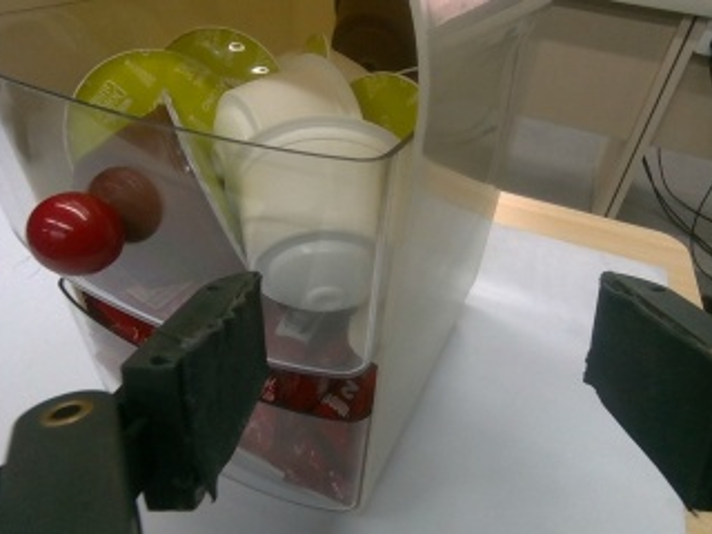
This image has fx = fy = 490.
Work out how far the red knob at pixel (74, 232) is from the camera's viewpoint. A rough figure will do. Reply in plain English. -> Roughly 10cm from the viewpoint.
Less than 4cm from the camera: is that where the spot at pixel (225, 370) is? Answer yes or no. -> No
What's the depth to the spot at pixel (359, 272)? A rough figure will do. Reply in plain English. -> Around 10cm.
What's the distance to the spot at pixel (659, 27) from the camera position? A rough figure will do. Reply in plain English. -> Its depth is about 116cm.
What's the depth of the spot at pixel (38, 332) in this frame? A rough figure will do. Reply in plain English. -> About 26cm.
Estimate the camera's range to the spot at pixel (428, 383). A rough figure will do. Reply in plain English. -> The camera is 25cm from the spot at pixel (428, 383).
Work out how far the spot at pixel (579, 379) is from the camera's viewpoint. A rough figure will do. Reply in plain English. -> I'd estimate 25cm.
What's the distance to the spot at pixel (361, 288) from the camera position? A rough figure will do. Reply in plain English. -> 11cm.
